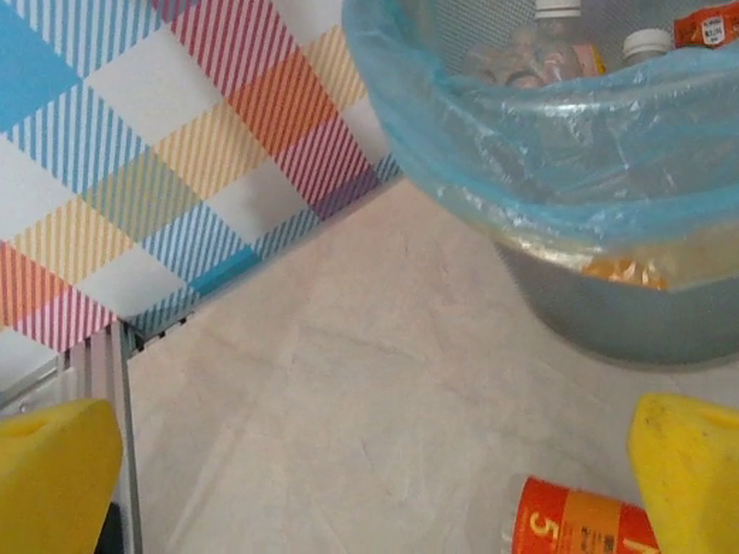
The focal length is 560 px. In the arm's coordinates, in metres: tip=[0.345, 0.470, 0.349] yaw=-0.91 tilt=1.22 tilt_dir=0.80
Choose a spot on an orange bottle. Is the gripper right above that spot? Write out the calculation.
Orange bottle: at (583, 519)
Spot straight below the gripper: below the picture
Error right in the picture ~ 0.020 m
Error up in the picture ~ 0.043 m
Picture right, in the arm's axes = (cos(yaw), sin(yaw)) = (cos(-0.91), sin(-0.91)) = (0.614, -0.790)
Picture up, in the arm's axes = (-sin(yaw), cos(yaw)) = (0.790, 0.614)
Move = error right * picture right + error up * picture up = 0.020 * (0.614, -0.790) + 0.043 * (0.790, 0.614) = (0.046, 0.011) m
Target = tip + move = (0.345, 0.470) + (0.046, 0.011) = (0.391, 0.481) m
Length of the move = sqrt(0.046**2 + 0.011**2) = 0.047 m
Lined up (within 0.02 m)? 0.047 >= 0.02, so no
